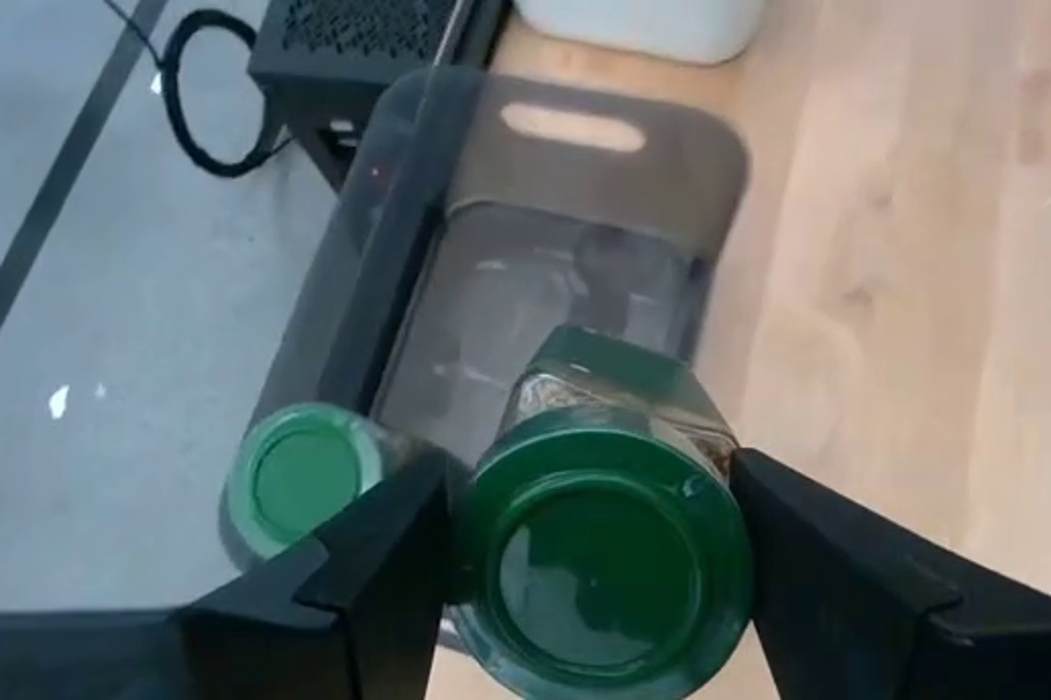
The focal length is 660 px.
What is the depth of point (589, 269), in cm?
30.5
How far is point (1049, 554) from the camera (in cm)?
25.4
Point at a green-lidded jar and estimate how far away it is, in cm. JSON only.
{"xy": [603, 550], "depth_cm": 8.7}
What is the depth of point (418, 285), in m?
0.309
